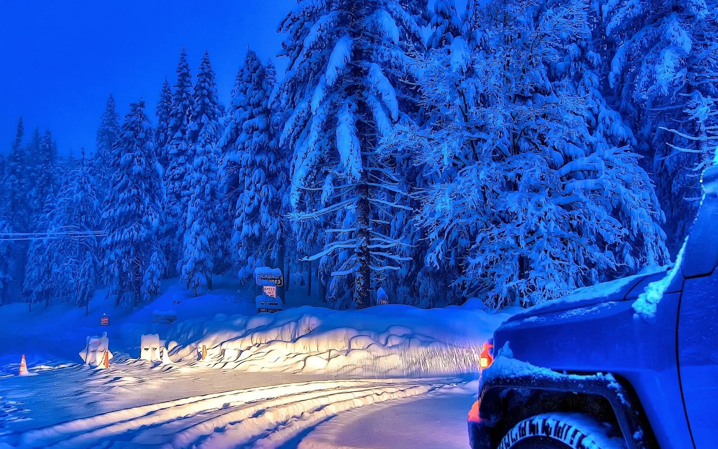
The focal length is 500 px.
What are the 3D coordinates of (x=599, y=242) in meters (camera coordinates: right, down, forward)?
(7.21, 0.52, 15.87)

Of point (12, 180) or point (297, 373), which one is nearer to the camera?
point (297, 373)

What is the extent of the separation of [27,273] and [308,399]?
59.3 m

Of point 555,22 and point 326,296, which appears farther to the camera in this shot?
point 326,296

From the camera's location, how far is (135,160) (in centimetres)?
3874

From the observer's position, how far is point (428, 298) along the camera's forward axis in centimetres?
2218

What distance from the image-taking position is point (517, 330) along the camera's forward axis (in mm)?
3281

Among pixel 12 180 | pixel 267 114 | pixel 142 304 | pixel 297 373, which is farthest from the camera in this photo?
pixel 12 180

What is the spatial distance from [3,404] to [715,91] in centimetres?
2110

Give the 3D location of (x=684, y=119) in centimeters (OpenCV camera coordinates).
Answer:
(1126, -371, 1830)

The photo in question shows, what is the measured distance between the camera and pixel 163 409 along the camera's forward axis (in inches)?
292

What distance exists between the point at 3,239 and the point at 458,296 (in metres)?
52.3

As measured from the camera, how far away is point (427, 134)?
561 inches

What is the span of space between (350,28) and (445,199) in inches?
319

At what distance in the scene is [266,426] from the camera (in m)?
6.98

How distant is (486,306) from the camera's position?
15.6 metres

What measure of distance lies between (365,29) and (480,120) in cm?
601

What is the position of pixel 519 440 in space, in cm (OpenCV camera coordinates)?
(85, 115, 281)

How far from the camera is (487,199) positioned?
13.6 meters

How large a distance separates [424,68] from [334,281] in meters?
10.3

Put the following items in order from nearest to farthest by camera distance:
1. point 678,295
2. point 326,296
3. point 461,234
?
1. point 678,295
2. point 461,234
3. point 326,296

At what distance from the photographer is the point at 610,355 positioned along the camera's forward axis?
2.45m
